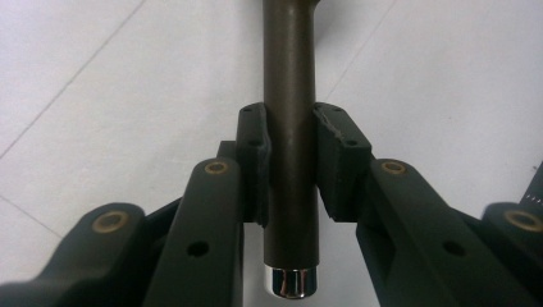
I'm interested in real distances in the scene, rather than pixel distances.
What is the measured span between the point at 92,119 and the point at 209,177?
7.5 centimetres

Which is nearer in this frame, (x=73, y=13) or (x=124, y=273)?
(x=124, y=273)

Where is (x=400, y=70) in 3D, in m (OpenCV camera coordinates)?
(0.064, -0.041, 0.137)

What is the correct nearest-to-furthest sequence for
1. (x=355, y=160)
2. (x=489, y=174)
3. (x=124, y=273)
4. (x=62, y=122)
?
(x=124, y=273) < (x=355, y=160) < (x=62, y=122) < (x=489, y=174)

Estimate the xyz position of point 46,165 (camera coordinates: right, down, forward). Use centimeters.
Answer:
(-9.2, 0.5, 11.2)

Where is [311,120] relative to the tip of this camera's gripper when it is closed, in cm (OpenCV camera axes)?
(1.0, -0.7, -0.6)

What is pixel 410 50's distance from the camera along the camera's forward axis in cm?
13.9

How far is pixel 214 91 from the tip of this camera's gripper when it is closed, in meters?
0.042

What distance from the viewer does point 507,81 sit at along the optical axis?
14.5cm

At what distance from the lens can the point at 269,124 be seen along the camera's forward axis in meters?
0.102

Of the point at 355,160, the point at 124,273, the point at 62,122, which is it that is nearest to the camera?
the point at 124,273

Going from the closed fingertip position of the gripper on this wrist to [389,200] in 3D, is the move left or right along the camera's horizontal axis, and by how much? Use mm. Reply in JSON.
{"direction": "right", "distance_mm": 24}

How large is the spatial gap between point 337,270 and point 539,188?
0.363ft

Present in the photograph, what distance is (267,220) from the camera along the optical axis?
9.0cm

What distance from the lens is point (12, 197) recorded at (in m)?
0.110

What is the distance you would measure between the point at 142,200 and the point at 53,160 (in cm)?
3.9

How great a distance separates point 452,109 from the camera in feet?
0.456

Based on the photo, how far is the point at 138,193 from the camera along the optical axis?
0.116m

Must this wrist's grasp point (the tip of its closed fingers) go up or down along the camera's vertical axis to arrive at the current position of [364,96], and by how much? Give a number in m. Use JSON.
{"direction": "up", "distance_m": 0.023}

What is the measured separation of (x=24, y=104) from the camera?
114 millimetres

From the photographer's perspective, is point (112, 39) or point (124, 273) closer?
point (124, 273)

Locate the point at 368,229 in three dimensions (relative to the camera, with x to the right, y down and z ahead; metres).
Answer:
(0.028, 0.022, 0.080)

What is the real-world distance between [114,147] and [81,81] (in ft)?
0.105

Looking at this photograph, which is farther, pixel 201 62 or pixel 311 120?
pixel 201 62

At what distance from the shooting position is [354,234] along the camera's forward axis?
12.6 cm

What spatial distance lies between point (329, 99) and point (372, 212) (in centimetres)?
6.8

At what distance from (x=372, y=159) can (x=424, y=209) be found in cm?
2.4
